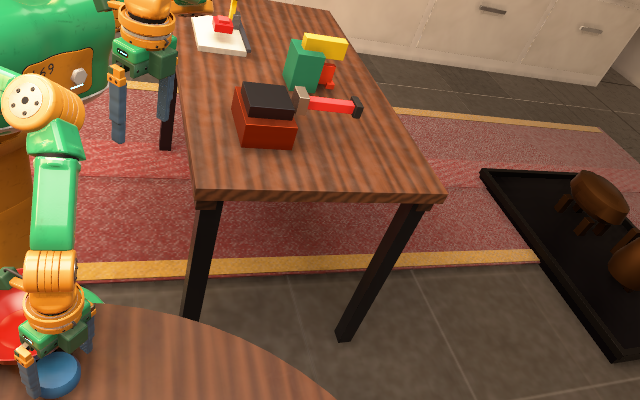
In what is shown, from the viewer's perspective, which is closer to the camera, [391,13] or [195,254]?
[195,254]

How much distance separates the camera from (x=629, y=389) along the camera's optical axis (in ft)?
6.968

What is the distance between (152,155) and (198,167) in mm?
1271

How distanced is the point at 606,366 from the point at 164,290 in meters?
1.919

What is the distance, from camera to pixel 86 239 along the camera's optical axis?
189.5cm

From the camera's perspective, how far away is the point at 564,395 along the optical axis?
2003mm

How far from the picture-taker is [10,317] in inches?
31.42

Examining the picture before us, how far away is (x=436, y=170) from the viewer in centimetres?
294.2

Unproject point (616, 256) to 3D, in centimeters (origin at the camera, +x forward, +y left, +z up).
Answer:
(251.8, -150.9, -28.8)

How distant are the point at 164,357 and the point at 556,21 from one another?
14.843ft

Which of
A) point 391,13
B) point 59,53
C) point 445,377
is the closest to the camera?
point 59,53

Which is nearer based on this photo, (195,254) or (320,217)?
(195,254)

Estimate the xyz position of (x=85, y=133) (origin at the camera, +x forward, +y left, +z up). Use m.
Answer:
(2.337, 1.108, 0.314)

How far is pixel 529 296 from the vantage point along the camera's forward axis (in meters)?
2.386

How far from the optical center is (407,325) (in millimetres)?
2045

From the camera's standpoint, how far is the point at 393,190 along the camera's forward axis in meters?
1.333

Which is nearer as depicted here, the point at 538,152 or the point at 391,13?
the point at 538,152

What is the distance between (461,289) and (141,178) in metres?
1.545

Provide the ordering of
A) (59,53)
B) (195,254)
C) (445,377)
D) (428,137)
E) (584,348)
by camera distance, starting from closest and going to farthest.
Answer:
(59,53), (195,254), (445,377), (584,348), (428,137)

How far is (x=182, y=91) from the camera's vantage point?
140.3cm

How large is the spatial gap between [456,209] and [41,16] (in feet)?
7.596

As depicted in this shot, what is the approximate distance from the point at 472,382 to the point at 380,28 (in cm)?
282.0

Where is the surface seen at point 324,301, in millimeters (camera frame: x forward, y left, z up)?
(2017, -18, -414)
